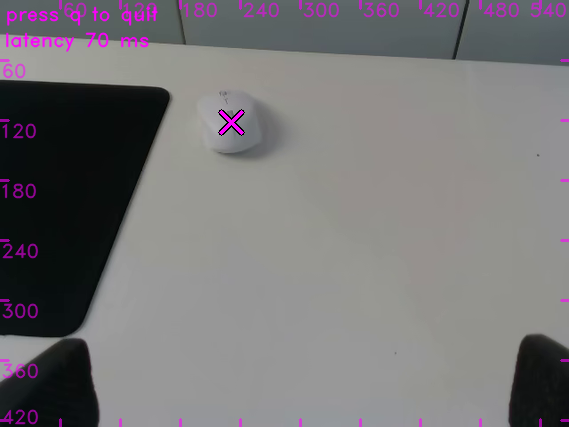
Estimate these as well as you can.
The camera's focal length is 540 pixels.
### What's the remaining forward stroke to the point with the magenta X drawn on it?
around 16.7 in

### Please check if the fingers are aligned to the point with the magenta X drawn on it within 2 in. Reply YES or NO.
NO

